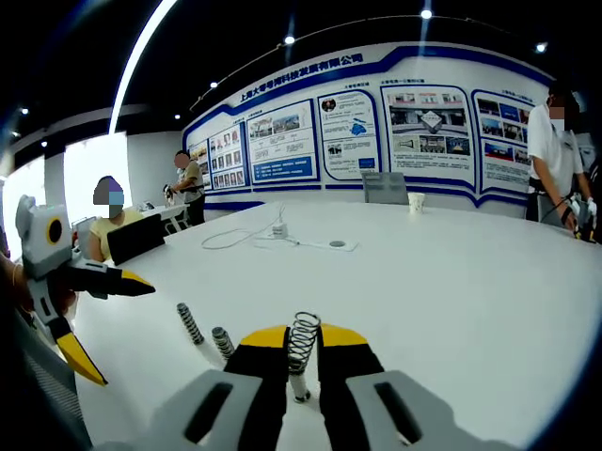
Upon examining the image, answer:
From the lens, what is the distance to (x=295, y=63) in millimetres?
1931

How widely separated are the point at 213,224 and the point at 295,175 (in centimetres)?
186.7

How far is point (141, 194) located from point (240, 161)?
2.638m

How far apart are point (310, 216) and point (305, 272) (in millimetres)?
461

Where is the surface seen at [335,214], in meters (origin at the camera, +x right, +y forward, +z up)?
(0.125, 0.798, 0.073)

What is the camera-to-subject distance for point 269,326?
22.8 cm

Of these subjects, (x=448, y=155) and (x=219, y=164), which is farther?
(x=219, y=164)

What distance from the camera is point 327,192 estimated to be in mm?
2363

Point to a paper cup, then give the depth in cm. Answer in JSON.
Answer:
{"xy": [416, 201], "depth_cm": 68.9}

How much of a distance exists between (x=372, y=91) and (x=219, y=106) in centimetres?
272.8

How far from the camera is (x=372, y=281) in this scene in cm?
30.9

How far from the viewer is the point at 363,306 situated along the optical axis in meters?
0.250

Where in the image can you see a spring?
(301, 342)

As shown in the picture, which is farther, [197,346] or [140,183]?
[140,183]

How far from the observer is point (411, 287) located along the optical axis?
0.272 metres

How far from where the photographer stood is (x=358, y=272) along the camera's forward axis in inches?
13.34

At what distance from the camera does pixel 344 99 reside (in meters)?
1.836

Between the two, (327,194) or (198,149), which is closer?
(327,194)

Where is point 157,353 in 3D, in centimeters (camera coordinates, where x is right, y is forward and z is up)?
(-18.4, 16.0, -15.2)
